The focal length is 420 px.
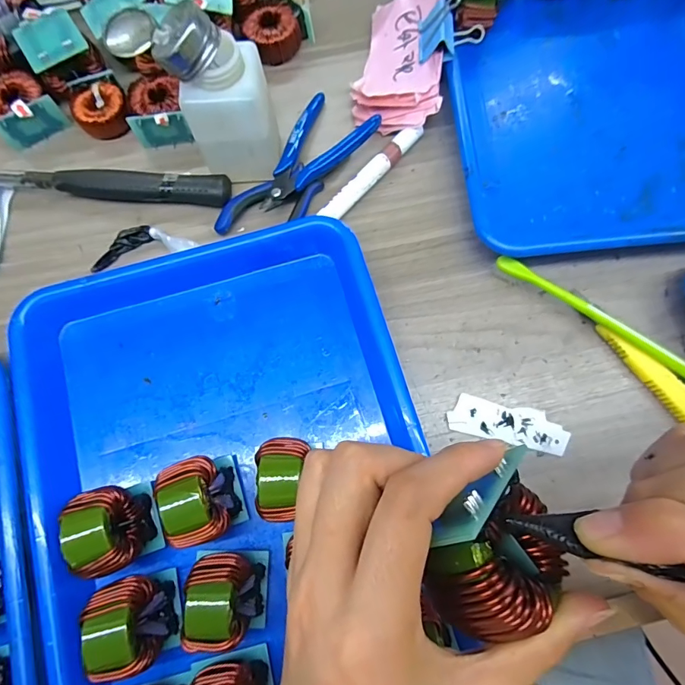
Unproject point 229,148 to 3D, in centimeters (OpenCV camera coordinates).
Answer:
(-8.2, -14.2, 32.4)

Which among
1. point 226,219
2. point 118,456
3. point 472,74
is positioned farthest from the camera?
point 472,74

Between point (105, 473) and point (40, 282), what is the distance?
6.44 inches

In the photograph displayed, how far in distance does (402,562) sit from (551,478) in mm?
223

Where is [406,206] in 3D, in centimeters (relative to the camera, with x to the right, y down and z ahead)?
(5.3, -11.0, 34.9)

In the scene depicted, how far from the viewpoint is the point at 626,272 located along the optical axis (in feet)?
1.070

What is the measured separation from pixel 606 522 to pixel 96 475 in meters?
0.310

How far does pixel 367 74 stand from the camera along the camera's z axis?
383 millimetres

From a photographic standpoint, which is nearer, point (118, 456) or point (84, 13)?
point (118, 456)

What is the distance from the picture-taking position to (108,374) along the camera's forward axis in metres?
0.315

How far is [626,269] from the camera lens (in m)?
0.327

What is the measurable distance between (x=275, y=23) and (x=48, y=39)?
0.177 meters

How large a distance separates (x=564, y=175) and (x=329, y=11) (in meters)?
0.270

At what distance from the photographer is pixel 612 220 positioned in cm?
33.6

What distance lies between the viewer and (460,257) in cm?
33.5

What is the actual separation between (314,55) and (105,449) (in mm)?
379

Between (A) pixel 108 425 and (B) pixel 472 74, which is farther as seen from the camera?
(B) pixel 472 74

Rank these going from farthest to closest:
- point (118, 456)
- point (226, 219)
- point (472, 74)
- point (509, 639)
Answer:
point (472, 74), point (226, 219), point (118, 456), point (509, 639)

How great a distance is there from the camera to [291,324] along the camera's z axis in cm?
32.1

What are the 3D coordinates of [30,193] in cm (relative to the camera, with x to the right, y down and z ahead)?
(-25.5, -12.1, 36.5)

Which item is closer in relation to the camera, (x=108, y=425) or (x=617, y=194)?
(x=108, y=425)

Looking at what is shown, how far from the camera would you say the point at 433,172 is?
358 millimetres

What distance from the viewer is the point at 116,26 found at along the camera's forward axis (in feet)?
0.924
